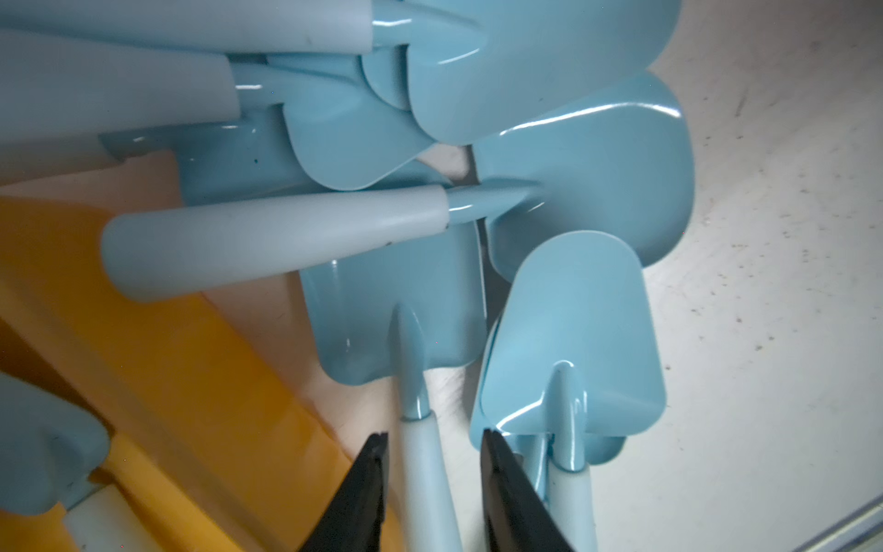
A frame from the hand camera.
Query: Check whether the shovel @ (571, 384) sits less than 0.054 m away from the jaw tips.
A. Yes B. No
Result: B
